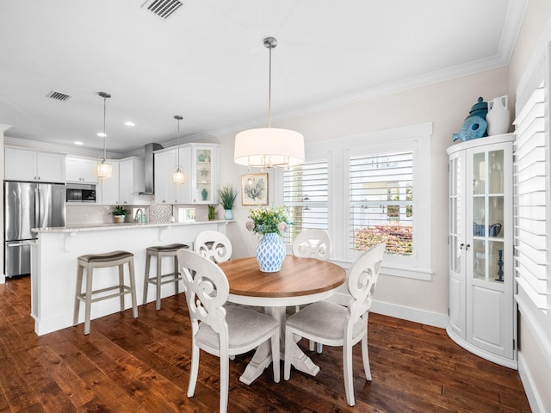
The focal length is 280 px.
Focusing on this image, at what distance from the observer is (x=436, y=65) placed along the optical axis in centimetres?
266

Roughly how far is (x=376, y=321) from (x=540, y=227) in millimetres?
1954

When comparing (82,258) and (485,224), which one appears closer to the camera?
(485,224)

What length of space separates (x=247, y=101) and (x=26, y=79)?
7.67 feet

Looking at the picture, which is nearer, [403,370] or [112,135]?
[403,370]

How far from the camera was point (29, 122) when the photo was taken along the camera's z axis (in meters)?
4.37

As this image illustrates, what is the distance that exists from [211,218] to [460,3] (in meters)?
4.11

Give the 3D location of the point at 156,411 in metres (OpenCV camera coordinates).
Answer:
(-0.73, 1.26, 1.70)

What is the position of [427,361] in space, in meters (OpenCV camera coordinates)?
(1.22, 1.25, 2.23)

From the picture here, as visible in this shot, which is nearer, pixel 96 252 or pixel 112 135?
pixel 96 252

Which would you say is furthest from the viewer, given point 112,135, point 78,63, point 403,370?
point 112,135

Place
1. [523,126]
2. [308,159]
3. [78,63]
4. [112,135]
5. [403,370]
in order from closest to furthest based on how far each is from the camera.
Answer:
[523,126] → [403,370] → [78,63] → [308,159] → [112,135]

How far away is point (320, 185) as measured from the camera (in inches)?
144

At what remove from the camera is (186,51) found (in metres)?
2.40

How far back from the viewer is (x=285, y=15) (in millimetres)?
1959

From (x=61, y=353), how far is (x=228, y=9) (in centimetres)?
304

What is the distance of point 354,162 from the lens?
338 cm

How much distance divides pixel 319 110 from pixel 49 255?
348 cm

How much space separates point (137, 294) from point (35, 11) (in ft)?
9.66

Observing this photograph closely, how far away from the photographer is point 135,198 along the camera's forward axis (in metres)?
6.32

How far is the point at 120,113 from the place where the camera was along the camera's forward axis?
13.0 ft

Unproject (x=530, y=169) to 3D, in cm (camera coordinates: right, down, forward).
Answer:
(150, -22, 163)

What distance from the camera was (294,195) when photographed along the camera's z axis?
12.8 feet
